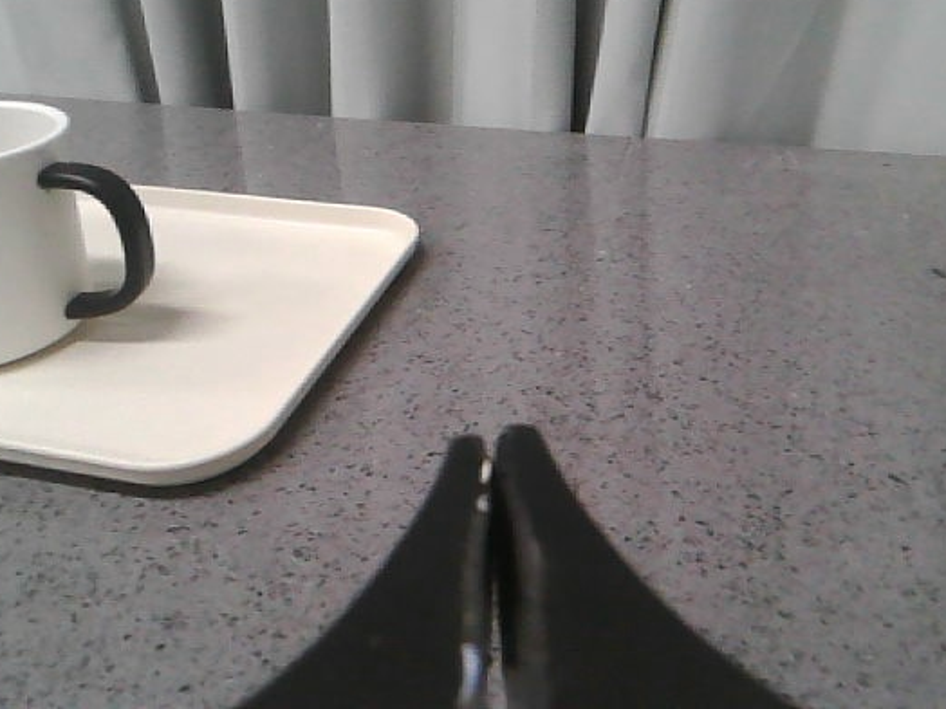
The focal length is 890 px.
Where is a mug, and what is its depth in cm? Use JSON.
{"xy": [0, 258], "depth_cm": 33.2}
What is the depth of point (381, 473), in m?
0.296
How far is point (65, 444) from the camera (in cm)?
30.6
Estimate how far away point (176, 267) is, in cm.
43.2
